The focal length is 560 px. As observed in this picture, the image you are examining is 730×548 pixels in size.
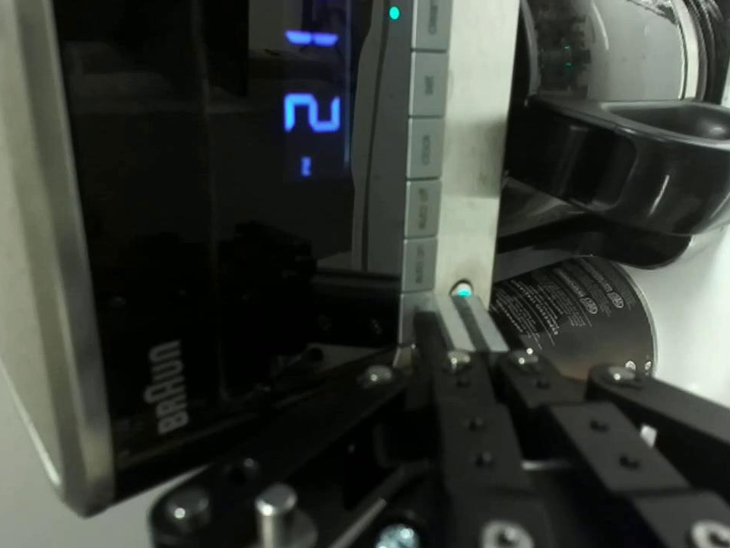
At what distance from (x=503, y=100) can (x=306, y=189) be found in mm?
74

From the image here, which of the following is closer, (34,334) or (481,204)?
(34,334)

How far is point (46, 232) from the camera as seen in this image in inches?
4.17

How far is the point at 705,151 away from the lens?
0.177m

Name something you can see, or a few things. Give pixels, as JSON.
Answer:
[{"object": "round turquoise light", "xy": [462, 291]}]

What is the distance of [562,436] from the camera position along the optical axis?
0.101 metres

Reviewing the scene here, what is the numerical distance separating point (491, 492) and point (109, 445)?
0.284 feet

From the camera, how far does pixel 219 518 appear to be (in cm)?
8.0

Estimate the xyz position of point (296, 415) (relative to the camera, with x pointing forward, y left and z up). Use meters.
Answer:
(0.104, 0.013, -0.027)

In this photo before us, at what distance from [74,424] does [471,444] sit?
3.31 inches

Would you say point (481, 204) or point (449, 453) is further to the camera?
point (481, 204)

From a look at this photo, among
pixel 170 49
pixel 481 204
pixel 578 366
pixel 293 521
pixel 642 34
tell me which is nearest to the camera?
pixel 293 521

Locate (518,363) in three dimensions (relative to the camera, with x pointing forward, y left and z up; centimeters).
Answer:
(13.0, -3.6, -2.1)

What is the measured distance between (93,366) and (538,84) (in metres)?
0.180

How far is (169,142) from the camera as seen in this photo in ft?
0.377

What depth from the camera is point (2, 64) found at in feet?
0.322

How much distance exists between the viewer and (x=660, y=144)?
17.7 cm

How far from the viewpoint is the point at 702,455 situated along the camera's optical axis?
0.108 m
